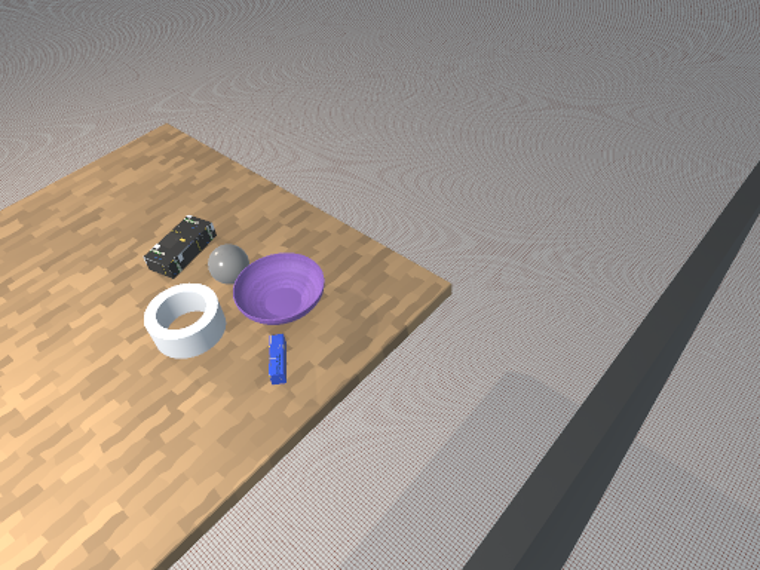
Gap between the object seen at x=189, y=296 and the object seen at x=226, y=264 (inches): 1.2 in
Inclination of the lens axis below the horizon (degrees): 47°
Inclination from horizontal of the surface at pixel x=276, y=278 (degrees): 29°
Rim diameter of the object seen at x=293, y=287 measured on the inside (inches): 5.6 in
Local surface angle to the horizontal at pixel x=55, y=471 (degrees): 0°
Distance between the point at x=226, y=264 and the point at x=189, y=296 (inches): 3.0 in
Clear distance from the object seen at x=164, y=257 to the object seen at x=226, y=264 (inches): 2.4 in
